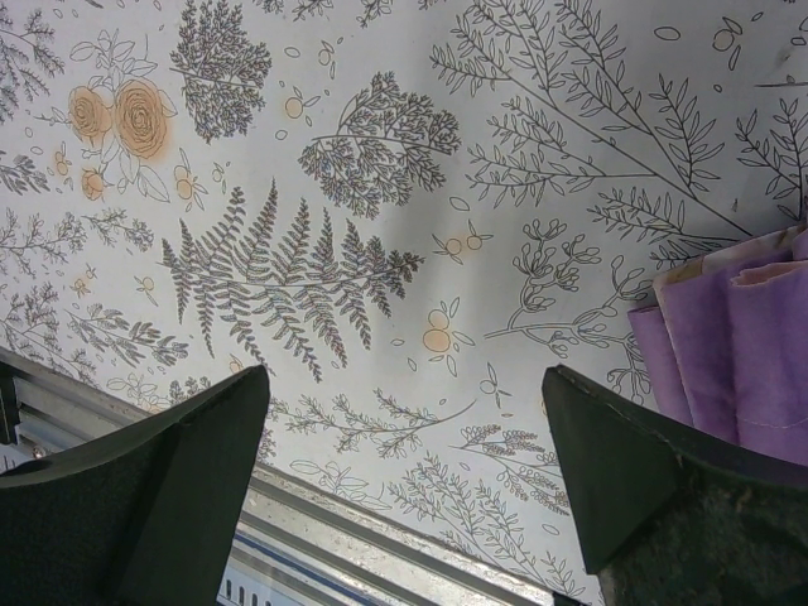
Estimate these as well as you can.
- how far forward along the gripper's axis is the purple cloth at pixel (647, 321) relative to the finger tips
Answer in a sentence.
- Moving straight along its axis, the tool tip reaches the level of the purple cloth at pixel (647, 321) after 0.028 metres.
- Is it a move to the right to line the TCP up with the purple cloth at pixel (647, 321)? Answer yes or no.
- Yes
